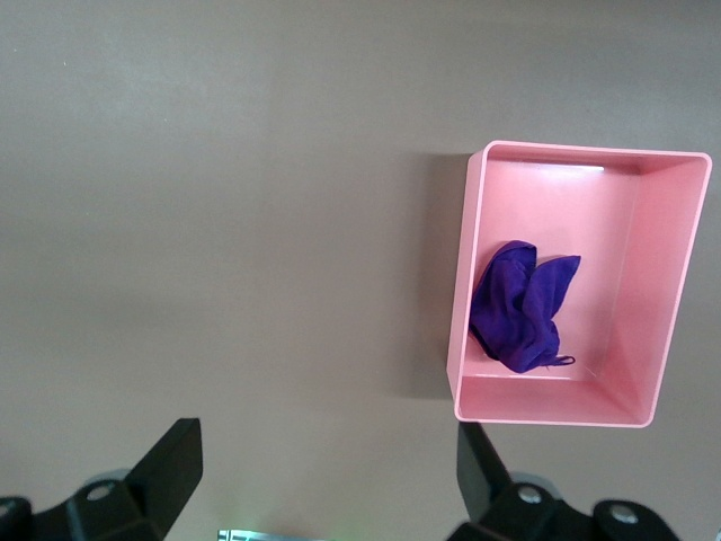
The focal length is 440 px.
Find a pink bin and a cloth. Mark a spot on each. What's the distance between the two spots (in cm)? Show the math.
Pink bin: at (462, 282), depth: about 52.8 cm
Cloth: at (518, 306), depth: about 54.0 cm
Offset across the image: about 7.9 cm
Depth offset = 54.0 - 52.8 = 1.2 cm
Total distance = sqrt(offset across the image^2 + depth offset^2) = sqrt(7.9^2 + 1.2^2) = 8.0 cm
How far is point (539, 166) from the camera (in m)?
0.543
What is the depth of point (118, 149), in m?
0.535
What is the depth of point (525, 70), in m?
0.519
